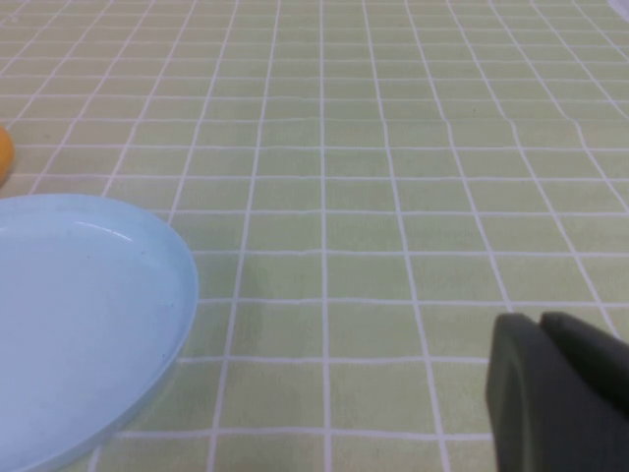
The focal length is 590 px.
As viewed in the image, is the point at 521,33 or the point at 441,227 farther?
the point at 521,33

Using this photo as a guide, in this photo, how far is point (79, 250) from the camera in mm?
327

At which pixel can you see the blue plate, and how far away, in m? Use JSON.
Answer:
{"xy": [79, 315], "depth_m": 0.293}

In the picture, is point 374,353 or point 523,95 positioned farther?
point 523,95

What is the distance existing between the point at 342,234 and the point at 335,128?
0.12 meters

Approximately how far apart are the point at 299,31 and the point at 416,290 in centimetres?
35.7

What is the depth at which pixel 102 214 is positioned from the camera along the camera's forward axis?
1.111ft

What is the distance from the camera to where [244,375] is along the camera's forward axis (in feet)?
0.88

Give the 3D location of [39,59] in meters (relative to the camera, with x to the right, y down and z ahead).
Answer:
(-0.233, -0.160, 0.522)

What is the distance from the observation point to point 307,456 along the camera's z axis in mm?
241

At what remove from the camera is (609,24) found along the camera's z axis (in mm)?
627

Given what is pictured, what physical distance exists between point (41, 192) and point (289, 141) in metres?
0.17

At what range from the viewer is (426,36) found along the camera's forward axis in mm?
583

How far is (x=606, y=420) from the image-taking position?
0.08m

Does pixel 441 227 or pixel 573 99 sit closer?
pixel 441 227

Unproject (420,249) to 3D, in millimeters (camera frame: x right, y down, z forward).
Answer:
(66, 4, 341)

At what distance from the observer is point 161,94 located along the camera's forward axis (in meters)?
0.47

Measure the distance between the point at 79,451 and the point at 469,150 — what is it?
31.7cm
